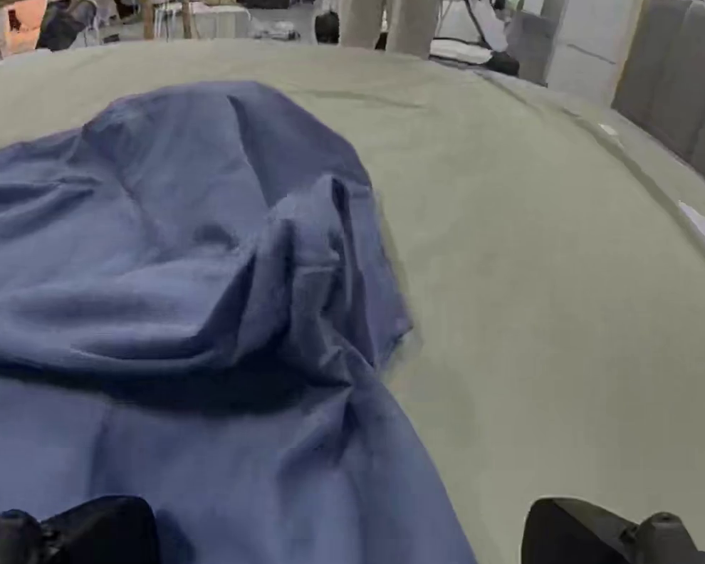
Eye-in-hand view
If I drew a straight line from the surface at (x=40, y=320) to the surface at (x=674, y=468), how long would it be?
Answer: Somewhere around 286 mm.
Is the surface at (x=674, y=468) less than 50 mm out from the lens?
Answer: no
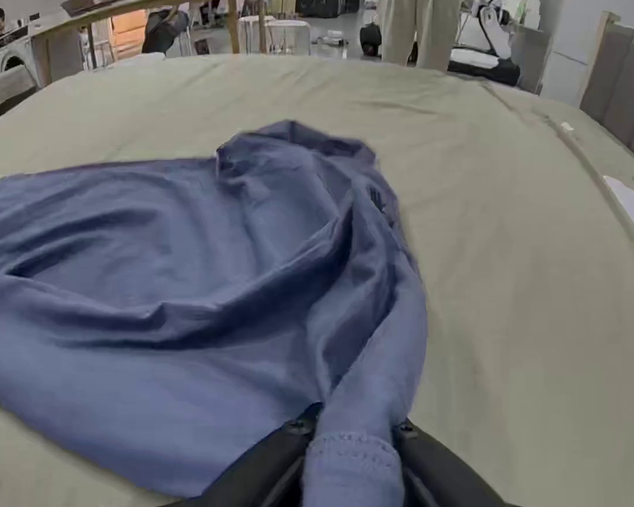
If I drew a straight line from the surface at (x=321, y=89) to the surface at (x=575, y=150), how long would it be?
Answer: Somewhere around 532 mm.
Is the surface at (x=350, y=332) less than 100 mm out from the lens?
Answer: no
